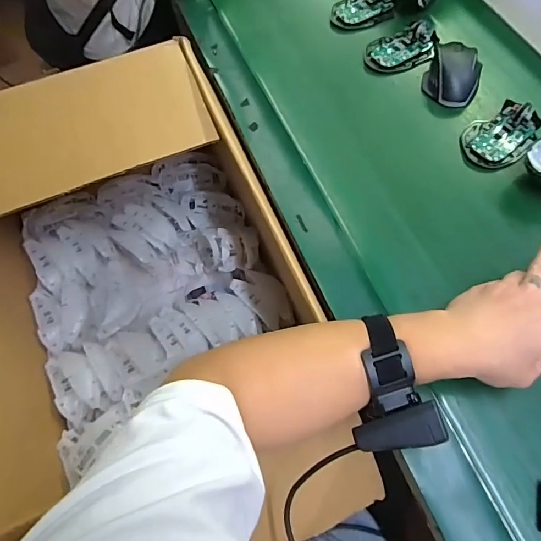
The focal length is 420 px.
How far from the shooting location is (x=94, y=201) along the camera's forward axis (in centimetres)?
75.7

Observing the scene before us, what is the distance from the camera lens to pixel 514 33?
1.931 ft

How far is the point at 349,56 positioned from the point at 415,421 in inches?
20.17

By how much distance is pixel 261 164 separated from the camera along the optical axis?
1.738 ft

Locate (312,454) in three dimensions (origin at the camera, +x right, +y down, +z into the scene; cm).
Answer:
(4.3, 17.6, 41.4)

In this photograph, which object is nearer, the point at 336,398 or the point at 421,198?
the point at 336,398

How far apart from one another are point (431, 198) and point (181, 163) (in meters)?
0.459

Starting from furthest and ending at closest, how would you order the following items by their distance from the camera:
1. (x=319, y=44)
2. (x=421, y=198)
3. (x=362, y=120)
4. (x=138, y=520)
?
(x=319, y=44)
(x=362, y=120)
(x=421, y=198)
(x=138, y=520)

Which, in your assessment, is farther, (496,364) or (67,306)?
(67,306)

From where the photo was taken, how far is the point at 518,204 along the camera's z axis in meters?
0.473

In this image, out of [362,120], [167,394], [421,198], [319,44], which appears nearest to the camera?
[167,394]

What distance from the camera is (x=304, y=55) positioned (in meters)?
0.616

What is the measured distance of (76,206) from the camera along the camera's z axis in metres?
0.753

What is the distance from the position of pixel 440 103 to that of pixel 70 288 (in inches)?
23.77

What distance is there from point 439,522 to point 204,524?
0.754 feet

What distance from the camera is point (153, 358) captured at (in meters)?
0.617

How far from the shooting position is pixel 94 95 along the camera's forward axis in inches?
23.16

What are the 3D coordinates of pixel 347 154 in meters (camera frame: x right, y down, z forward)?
(0.101, -0.152, 0.530)

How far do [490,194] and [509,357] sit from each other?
23.8cm

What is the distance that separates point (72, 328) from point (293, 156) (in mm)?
415

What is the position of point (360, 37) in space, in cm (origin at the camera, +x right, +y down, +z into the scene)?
(13.8, -35.3, 60.7)

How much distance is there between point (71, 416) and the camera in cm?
60.7
